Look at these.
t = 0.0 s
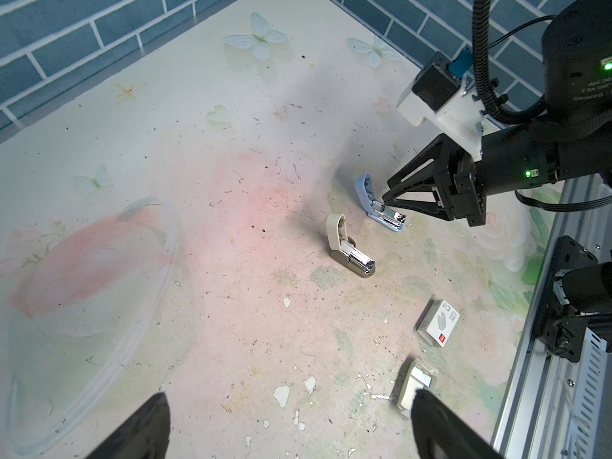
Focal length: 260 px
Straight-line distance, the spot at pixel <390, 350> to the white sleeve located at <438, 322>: 0.074 meters.
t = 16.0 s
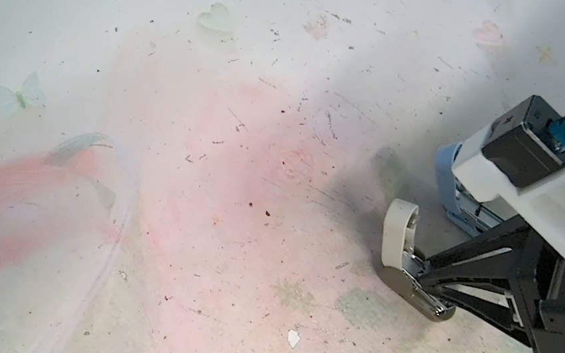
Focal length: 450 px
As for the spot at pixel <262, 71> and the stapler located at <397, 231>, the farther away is the spot at pixel <262, 71>.
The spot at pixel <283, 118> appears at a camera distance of 0.420 meters.
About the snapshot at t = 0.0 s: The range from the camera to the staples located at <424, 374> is 0.344 meters.
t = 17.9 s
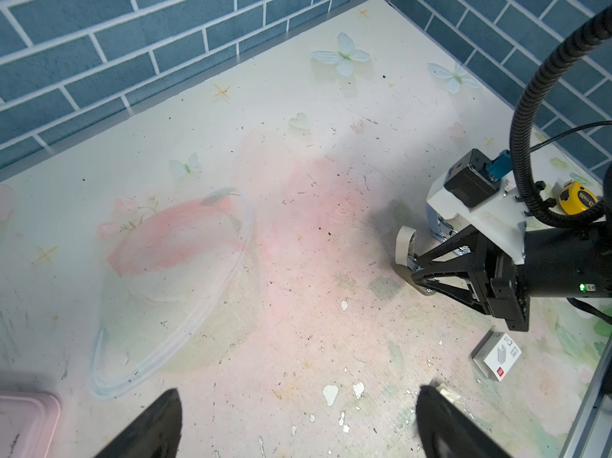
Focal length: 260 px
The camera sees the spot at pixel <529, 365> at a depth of 0.351 meters.
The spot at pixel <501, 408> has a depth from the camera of 0.321 meters.
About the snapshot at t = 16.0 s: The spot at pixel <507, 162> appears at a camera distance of 0.256 meters.
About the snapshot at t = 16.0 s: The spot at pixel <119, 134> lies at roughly 0.365 meters from the camera.
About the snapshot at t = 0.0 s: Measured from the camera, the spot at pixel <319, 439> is 0.286 meters away.
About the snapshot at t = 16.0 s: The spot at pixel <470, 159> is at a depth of 0.265 meters.
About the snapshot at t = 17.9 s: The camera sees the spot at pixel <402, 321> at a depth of 0.342 meters.
